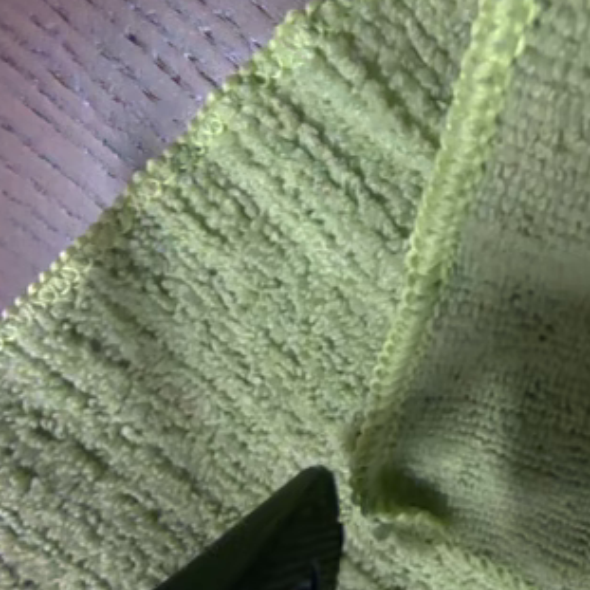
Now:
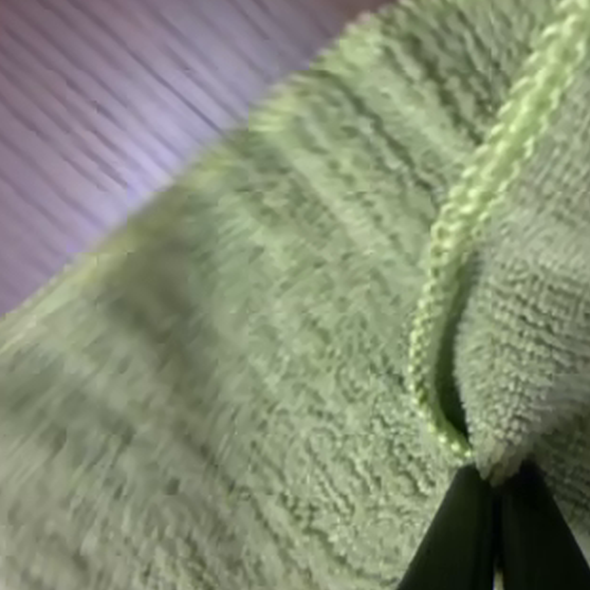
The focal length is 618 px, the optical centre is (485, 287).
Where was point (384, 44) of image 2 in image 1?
moved
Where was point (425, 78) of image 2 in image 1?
moved
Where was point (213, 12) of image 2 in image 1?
out of view
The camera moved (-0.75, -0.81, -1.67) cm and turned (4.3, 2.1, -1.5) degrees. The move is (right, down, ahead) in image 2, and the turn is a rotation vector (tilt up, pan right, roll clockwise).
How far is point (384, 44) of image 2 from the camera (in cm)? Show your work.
In image 1: it moved, so can't triangulate
Depth ≈ 8.3 cm
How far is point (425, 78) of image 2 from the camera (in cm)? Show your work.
In image 1: it moved, so can't triangulate
Depth ≈ 8.4 cm
